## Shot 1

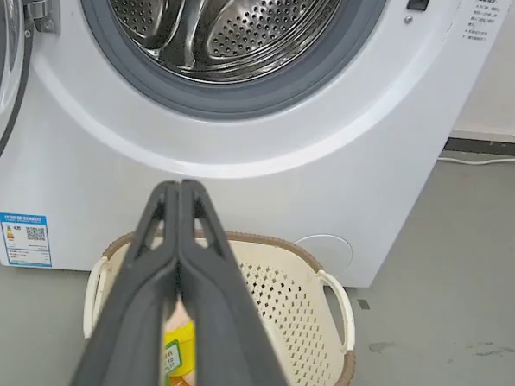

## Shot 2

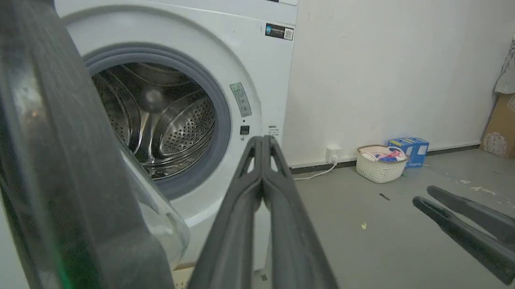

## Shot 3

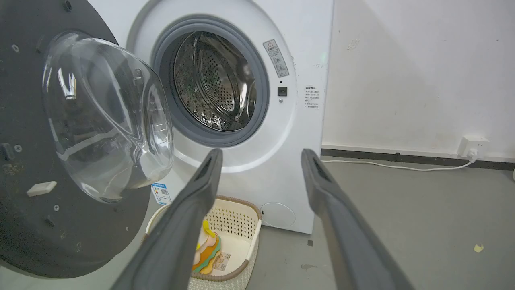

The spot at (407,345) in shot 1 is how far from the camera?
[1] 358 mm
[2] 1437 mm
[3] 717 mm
3
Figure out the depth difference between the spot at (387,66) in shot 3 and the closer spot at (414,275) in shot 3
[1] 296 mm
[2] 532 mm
1
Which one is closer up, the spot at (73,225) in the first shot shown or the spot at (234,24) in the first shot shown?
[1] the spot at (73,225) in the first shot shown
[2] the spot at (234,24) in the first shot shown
1
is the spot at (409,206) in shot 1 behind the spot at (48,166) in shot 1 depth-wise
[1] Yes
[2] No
1
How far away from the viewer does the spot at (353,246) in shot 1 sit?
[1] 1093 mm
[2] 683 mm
2
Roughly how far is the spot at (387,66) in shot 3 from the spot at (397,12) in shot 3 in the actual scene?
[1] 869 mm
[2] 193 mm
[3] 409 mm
2
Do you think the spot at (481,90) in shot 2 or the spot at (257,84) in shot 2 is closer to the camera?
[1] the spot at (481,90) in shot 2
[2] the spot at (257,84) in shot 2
2
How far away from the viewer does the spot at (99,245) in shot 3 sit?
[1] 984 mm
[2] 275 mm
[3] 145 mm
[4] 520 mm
2
